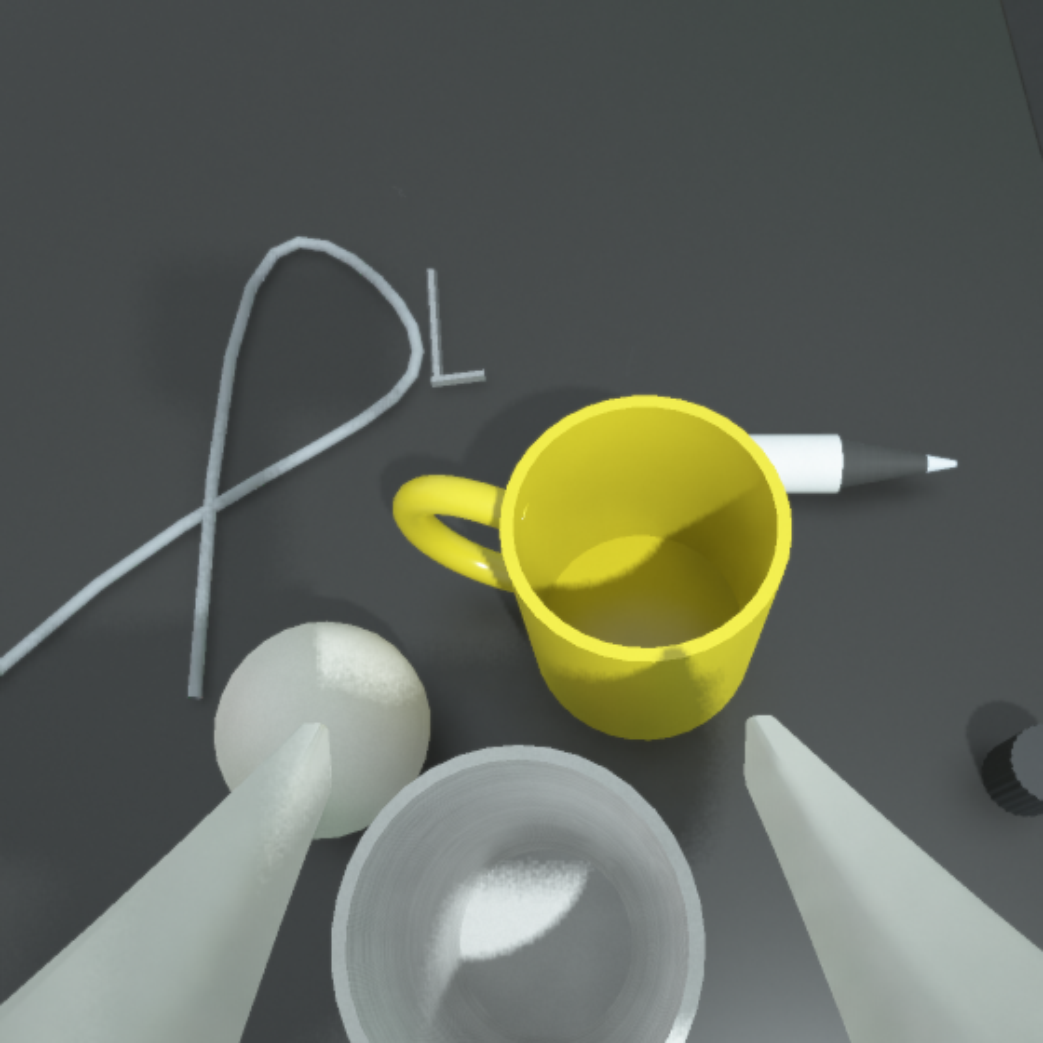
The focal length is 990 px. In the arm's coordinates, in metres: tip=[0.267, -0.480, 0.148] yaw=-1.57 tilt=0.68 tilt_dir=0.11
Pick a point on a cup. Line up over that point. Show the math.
Cup: at (518, 909)
Going straight down, the gripper lands at: (569, 819)
Gap right in the picture ≈ -0.016 m
Gap up in the picture ≈ -0.018 m
Picture right, in the arm's axes = (cos(yaw), sin(yaw)) = (cos(-1.57), sin(-1.57)) = (0.001, -1.000)
Picture up, in the arm's axes = (-sin(yaw), cos(yaw)) = (1.000, 0.001)
Move = gap right * picture right + gap up * picture up = -0.016 * (0.001, -1.000) + (-0.018) * (1.000, 0.001) = (-0.018, 0.016) m
Goal = tip + move = (0.267, -0.480) + (-0.018, 0.016) = (0.249, -0.464) m
Length of the move = sqrt((-0.018)^2 + 0.016^2) = 0.024 m
Already lined up (within 0.02 m)? 0.024 >= 0.02, so no
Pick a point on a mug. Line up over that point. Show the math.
Mug: at (626, 557)
Going straight down, the gripper lands at: (569, 819)
Gap right in the picture ≈ 0.018 m
Gap up in the picture ≈ 0.082 m
Picture right, in the arm's axes = (cos(yaw), sin(yaw)) = (cos(-1.57), sin(-1.57)) = (0.001, -1.000)
Picture up, in the arm's axes = (-sin(yaw), cos(yaw)) = (1.000, 0.001)
Move = gap right * picture right + gap up * picture up = 0.018 * (0.001, -1.000) + 0.082 * (1.000, 0.001) = (0.082, -0.018) m
Goal = tip + move = (0.267, -0.480) + (0.082, -0.018) = (0.349, -0.498) m
Length of the move = sqrt(0.082^2 + (-0.018)^2) = 0.084 m
Already lined up (within 0.02 m)? 0.084 >= 0.02, so no
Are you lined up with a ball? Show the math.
Ball: at (338, 695)
Going straight down, the gripper lands at: (569, 819)
Gap right in the picture ≈ -0.055 m
Gap up in the picture ≈ 0.029 m
Picture right, in the arm's axes = (cos(yaw), sin(yaw)) = (cos(-1.57), sin(-1.57)) = (0.001, -1.000)
Picture up, in the arm's axes = (-sin(yaw), cos(yaw)) = (1.000, 0.001)
Move = gap right * picture right + gap up * picture up = -0.055 * (0.001, -1.000) + 0.029 * (1.000, 0.001) = (0.029, 0.055) m
Goal = tip + move = (0.267, -0.480) + (0.029, 0.055) = (0.296, -0.425) m
Length of the move = sqrt(0.029^2 + 0.055^2) = 0.062 m
Lined up (within 0.02 m)? 0.062 >= 0.02, so no
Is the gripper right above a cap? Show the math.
Cap: at (1017, 773)
Going straight down, the gripper lands at: (569, 819)
Gap right in the picture ≈ 0.112 m
Gap up in the picture ≈ 0.011 m
Picture right, in the arm's axes = (cos(yaw), sin(yaw)) = (cos(-1.57), sin(-1.57)) = (0.001, -1.000)
Picture up, in the arm's axes = (-sin(yaw), cos(yaw)) = (1.000, 0.001)
Move = gap right * picture right + gap up * picture up = 0.112 * (0.001, -1.000) + 0.011 * (1.000, 0.001) = (0.011, -0.112) m
Goal = tip + move = (0.267, -0.480) + (0.011, -0.112) = (0.278, -0.592) m
Length of the move = sqrt(0.011^2 + (-0.112)^2) = 0.113 m
Lined up (within 0.02 m)? 0.113 >= 0.02, so no
